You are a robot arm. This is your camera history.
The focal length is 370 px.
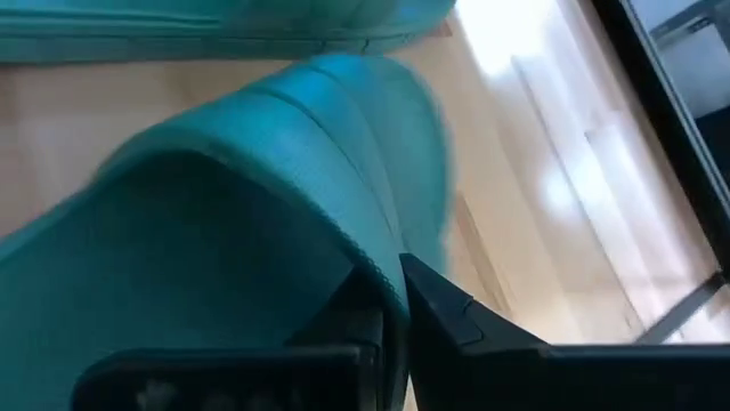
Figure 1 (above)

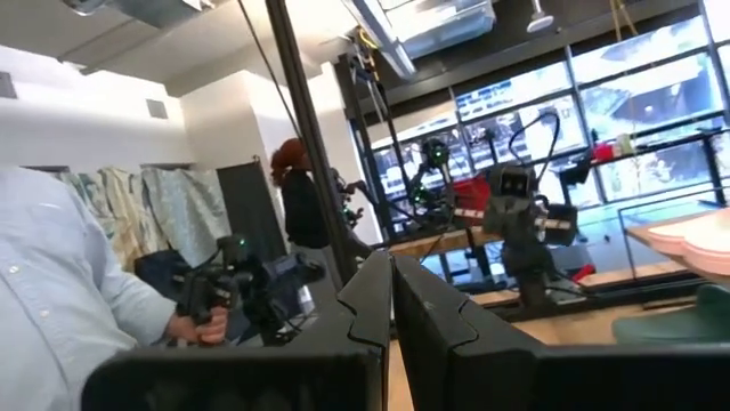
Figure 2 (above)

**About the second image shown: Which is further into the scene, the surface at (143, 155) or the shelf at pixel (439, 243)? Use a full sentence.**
For the surface at (143, 155) versus the shelf at pixel (439, 243), the deeper object is the surface at (143, 155).

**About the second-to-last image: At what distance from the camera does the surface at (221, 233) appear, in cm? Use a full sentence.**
The estimated depth of the surface at (221, 233) from the camera is 13.3 cm.

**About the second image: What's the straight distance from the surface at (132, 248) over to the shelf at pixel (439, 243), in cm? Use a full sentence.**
The real-world distance between the surface at (132, 248) and the shelf at pixel (439, 243) is approximately 211.6 cm.

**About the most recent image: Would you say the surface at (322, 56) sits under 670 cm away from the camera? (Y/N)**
Y.

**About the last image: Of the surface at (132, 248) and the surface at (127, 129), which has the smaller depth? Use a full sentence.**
Between the surface at (132, 248) and the surface at (127, 129), the one more in the foreground is the surface at (132, 248).

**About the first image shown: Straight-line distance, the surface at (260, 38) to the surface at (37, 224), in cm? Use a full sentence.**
Between the surface at (260, 38) and the surface at (37, 224), the distance is 10.9 cm.

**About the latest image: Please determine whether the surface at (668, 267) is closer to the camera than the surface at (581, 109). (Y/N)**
Y.

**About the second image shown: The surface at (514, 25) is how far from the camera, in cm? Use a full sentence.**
The surface at (514, 25) is at a depth of 416.1 cm.

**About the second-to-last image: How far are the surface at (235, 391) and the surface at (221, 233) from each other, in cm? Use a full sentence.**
The actual distance between the surface at (235, 391) and the surface at (221, 233) is close to 10.5 cm.

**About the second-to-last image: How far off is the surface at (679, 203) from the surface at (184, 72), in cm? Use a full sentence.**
The distance of the surface at (184, 72) from the surface at (679, 203) is about 37.7 cm.

